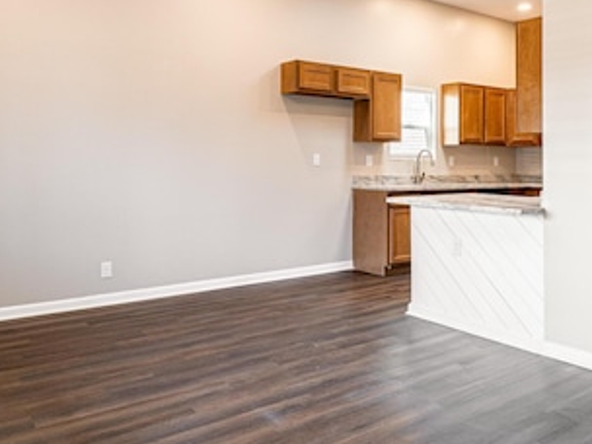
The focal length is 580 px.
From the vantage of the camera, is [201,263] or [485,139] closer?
[201,263]

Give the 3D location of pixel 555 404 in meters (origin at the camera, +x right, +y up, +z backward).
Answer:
(1.27, -0.89, -2.71)

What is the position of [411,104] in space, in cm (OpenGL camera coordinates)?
(143, 145, -685)

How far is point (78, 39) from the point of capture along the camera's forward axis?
15.9 feet

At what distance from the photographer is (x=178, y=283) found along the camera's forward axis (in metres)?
5.43

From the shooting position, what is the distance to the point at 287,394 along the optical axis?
303 centimetres

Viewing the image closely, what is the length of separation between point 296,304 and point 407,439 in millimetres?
2433

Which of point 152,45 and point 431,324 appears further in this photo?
point 152,45

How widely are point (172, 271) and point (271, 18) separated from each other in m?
2.60

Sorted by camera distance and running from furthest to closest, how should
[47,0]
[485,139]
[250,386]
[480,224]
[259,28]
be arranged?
[485,139]
[259,28]
[47,0]
[480,224]
[250,386]

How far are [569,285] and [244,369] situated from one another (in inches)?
76.6

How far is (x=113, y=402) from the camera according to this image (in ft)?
10.2

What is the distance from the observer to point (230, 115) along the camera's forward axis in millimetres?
5581

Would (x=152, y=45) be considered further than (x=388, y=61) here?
No

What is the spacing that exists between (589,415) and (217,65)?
4.28 metres

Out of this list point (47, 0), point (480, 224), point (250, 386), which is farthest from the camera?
point (47, 0)

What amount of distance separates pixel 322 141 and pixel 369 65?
1059 millimetres

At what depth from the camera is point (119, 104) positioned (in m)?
5.07

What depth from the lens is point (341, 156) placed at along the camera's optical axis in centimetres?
627

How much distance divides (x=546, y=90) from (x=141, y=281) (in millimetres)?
3665

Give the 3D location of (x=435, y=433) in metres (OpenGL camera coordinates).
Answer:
(0.61, -0.91, -2.51)

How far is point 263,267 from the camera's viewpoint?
19.2ft

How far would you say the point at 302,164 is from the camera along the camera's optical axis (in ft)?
19.7
